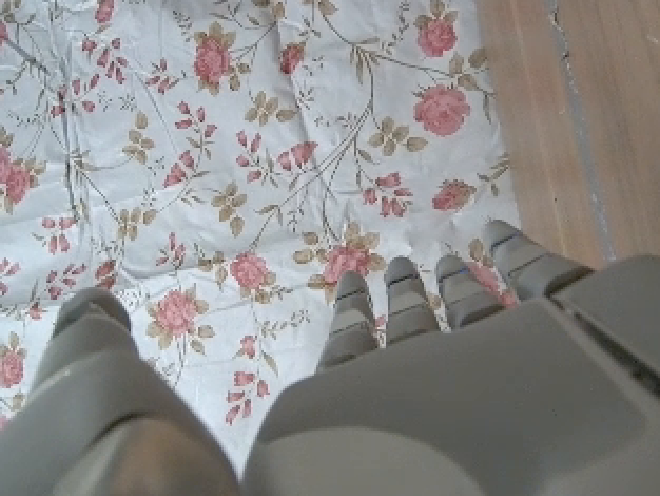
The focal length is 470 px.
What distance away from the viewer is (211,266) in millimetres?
628

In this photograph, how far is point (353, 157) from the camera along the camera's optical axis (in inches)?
23.29

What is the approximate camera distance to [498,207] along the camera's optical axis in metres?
0.538

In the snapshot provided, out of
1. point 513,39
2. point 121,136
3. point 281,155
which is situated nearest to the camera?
point 513,39

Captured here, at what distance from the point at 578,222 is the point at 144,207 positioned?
22.35 inches

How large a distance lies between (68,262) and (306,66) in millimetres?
440

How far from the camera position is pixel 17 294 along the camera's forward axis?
72.2cm

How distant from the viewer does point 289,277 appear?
0.599 metres

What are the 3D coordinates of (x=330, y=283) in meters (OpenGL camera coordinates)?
(0.001, -0.039, -0.584)

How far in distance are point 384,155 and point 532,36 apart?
0.256m

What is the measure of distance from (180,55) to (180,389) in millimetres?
425

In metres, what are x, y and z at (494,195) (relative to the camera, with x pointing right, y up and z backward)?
(0.192, 0.057, -0.540)

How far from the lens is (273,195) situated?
0.620 m

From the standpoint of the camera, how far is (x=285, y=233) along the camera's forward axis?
23.84 inches

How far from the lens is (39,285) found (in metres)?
0.714

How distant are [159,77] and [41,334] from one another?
38.1 centimetres

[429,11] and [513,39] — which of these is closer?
[513,39]

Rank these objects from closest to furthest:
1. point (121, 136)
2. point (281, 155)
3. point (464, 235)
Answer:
point (464, 235)
point (281, 155)
point (121, 136)

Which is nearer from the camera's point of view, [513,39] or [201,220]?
[513,39]

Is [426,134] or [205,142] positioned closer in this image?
[426,134]

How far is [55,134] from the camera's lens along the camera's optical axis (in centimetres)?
72.2

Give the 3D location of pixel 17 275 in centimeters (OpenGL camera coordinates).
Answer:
(-47.1, -3.6, -72.8)

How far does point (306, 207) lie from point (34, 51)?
51.8cm
